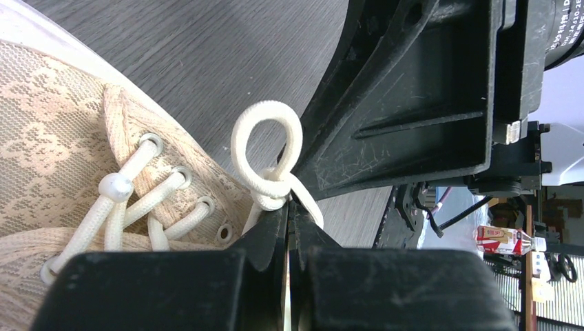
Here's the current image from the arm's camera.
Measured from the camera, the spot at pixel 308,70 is 26.3 centimeters away.
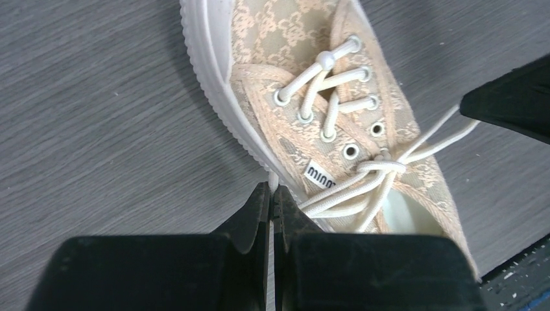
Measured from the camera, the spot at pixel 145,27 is 16.5 centimeters away.
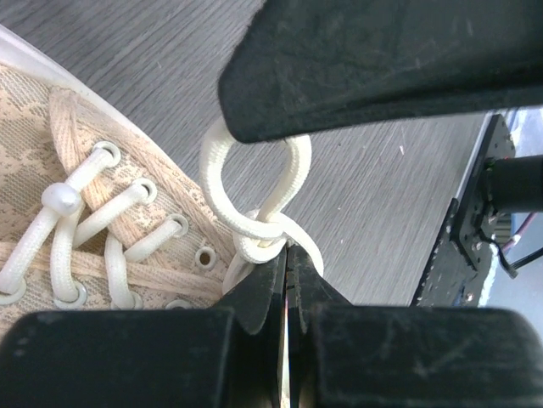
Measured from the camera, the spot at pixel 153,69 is 18.3 centimeters away.
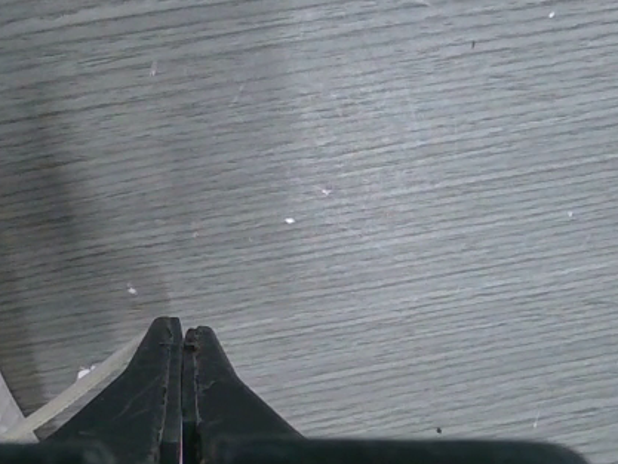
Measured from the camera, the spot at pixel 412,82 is 16.8 centimeters away.
